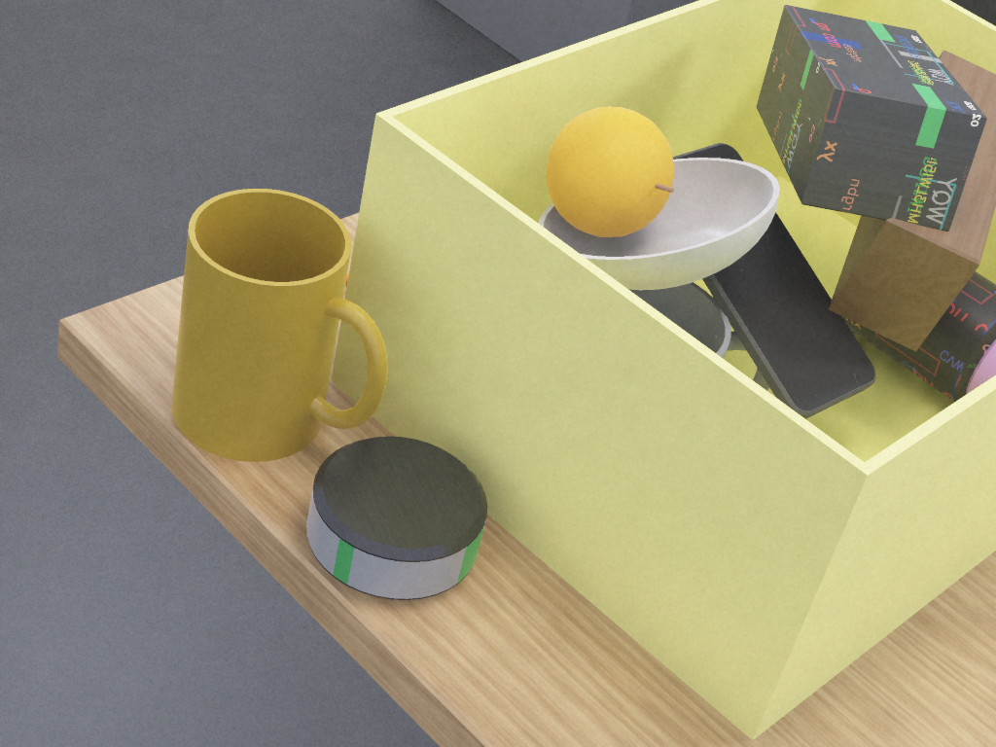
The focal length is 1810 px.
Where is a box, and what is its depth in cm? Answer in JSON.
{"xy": [868, 119], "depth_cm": 89.2}
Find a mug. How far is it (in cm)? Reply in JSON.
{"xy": [266, 328], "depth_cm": 86.1}
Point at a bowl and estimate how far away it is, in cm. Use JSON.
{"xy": [684, 223], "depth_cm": 92.9}
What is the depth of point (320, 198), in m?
2.36
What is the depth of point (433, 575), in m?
0.85
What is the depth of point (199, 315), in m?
0.87
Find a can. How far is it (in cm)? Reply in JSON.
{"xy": [396, 517], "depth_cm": 85.4}
